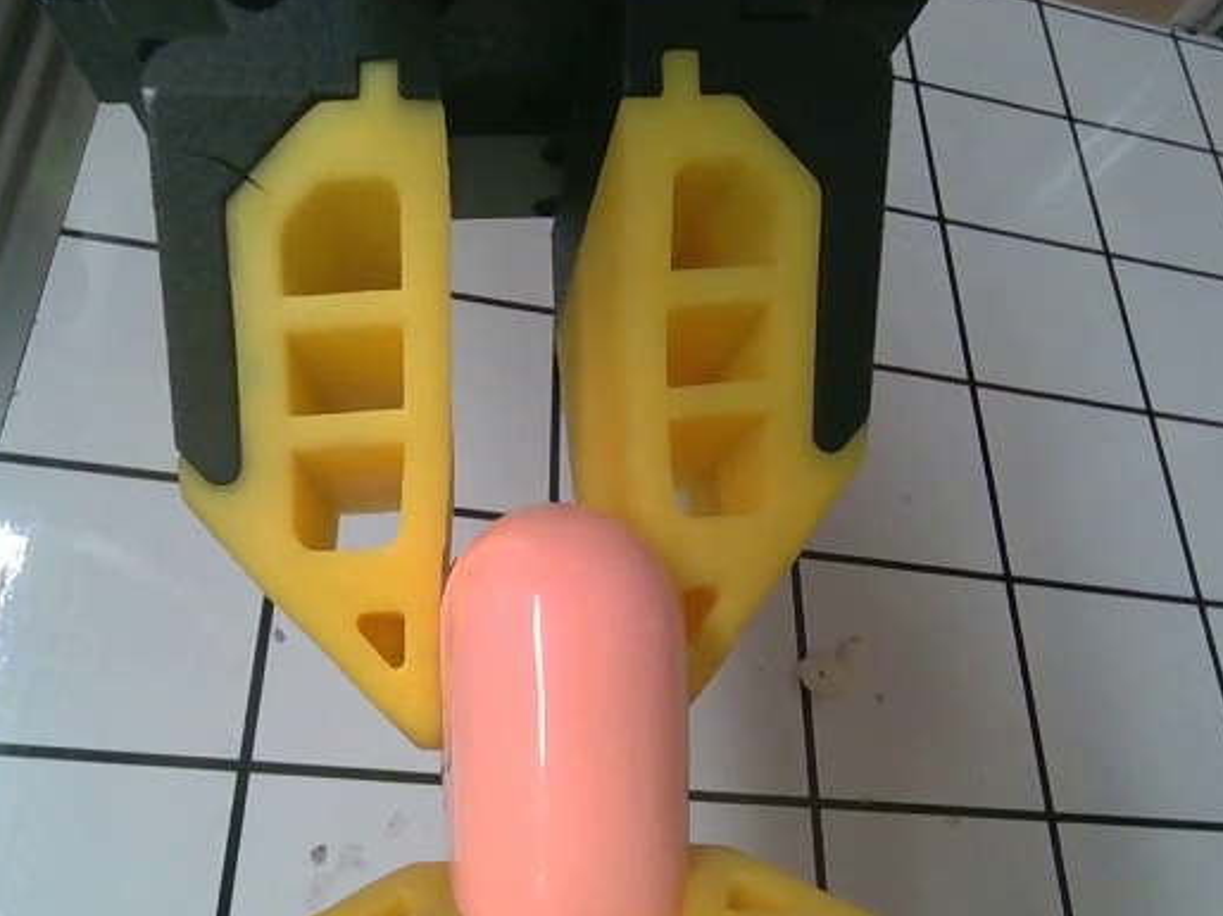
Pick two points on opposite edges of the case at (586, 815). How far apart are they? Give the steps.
Physical size ≈ 2.0 cm
Edges: (447, 818), (685, 814)
Size in pixels = √((685 - 447)² + (818 - 814)²) = 238 px
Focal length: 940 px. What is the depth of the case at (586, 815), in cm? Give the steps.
Depth = focal length × physical size / size in pixels = 940 × 2.0 / 238 = 7.9 cm
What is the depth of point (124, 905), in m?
0.279
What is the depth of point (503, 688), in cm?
7.7
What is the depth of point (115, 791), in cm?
29.0
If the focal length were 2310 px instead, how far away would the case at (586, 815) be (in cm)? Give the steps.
Depth = focal length × physical size / size in pixels = 2310 × 2.0 / 238 = 19.4 cm
